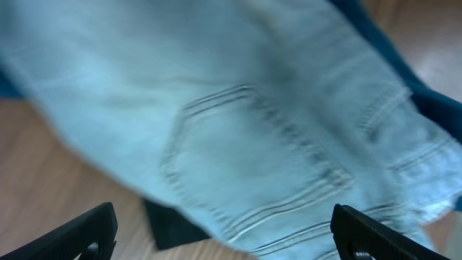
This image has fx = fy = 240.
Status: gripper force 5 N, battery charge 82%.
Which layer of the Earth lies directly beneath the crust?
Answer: The mantle
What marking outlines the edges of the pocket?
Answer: Lines of stitching
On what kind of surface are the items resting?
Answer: A brown, wood-like surface
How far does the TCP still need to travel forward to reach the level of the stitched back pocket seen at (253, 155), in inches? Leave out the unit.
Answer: 4.2
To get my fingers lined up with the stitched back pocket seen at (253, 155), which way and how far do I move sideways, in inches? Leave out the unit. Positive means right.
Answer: +0.8
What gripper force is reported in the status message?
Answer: 5 N
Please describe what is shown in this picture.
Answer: A light blue denim garment with a pocket lies with some dark blue fabric on a brown surface, and dark gripper tips are visible at the lower edge.
